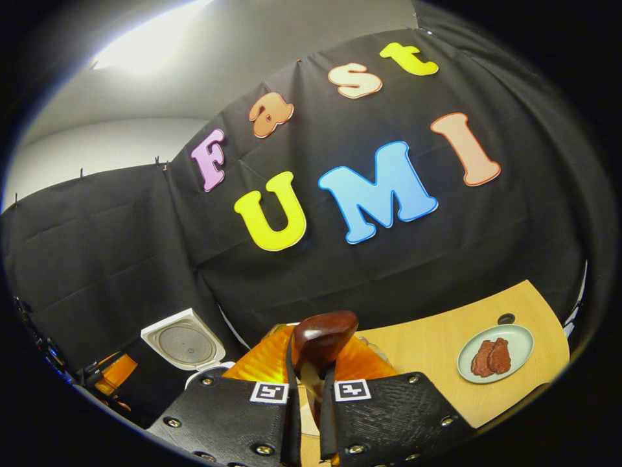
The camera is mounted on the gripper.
Input: Would the surface at [172, 260] be more than 300 cm from the camera in this shot? Return a boolean.
Output: False
Input: Is the surface at [323, 345] less than 16 cm away from where the picture was taken? Return a boolean.
Output: True
Input: When you look at this picture and think about how far things are from the camera, which would you say is nearer, the surface at [244, 386] or the surface at [204, 104]?
Output: The surface at [244, 386].
Input: Tell me how far it is between the surface at [330, 272] and the surface at [242, 229]. Answer in cm.
Output: 50.0 cm.
Input: I want the depth gap: how far behind the surface at [451, 179] is the surface at [330, 272]? Answer in cm.
Output: 25.8 cm.
Input: Give the depth of the surface at [242, 229] relative to the camera. Answer in cm.
Output: 100.2 cm.
